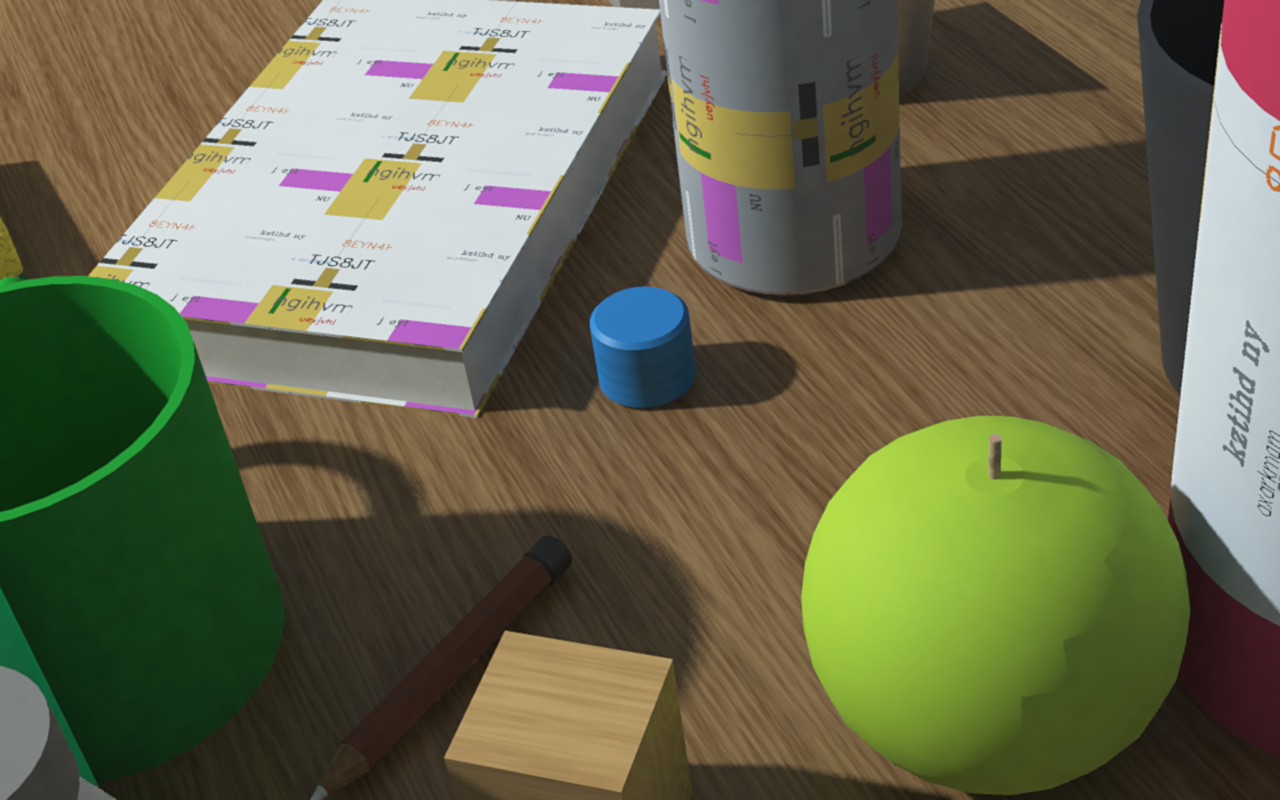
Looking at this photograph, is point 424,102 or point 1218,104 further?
point 424,102

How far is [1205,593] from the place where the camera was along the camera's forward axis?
0.393 meters

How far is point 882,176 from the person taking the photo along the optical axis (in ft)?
1.720

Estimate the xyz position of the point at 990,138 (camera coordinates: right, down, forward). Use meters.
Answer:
(0.114, -0.085, 0.594)

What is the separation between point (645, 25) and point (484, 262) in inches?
5.42

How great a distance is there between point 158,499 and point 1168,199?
251 mm

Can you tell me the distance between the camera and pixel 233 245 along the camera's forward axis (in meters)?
0.550

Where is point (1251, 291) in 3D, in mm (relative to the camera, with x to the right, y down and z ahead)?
(113, -20, 337)

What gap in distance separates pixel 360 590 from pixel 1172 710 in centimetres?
20.2

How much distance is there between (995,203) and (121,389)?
0.271m

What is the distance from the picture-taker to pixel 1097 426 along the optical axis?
485 mm

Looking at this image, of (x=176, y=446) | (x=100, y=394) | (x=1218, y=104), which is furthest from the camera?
(x=100, y=394)

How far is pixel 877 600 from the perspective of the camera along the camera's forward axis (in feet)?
1.195

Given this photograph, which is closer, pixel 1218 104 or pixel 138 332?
pixel 1218 104

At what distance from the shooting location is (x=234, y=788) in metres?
0.425

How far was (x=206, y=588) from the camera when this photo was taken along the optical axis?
1.378 feet

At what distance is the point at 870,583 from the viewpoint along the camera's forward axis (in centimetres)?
36.6
